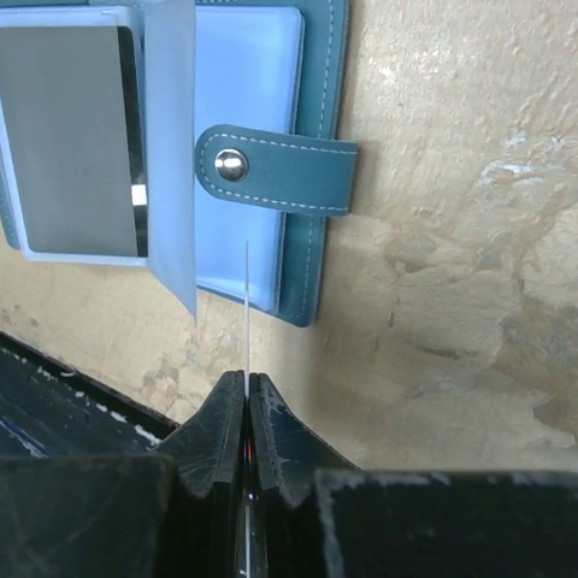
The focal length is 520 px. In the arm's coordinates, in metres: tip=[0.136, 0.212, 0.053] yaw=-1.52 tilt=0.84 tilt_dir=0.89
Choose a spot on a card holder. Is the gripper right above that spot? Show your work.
Card holder: at (300, 163)
Where the gripper would land: (332, 343)
Error right in the picture ~ 0.001 m
Error up in the picture ~ 0.061 m
Picture right, in the arm's axes = (cos(yaw), sin(yaw)) = (cos(-1.52), sin(-1.52)) = (0.051, -0.999)
Picture up, in the arm's axes = (-sin(yaw), cos(yaw)) = (0.999, 0.051)
Move = error right * picture right + error up * picture up = 0.001 * (0.051, -0.999) + 0.061 * (0.999, 0.051) = (0.061, 0.002) m
Goal = tip + move = (0.136, 0.212) + (0.061, 0.002) = (0.197, 0.214) m
Length of the move = sqrt(0.061**2 + 0.002**2) = 0.061 m
Lined up (within 0.02 m)? 0.061 >= 0.02, so no
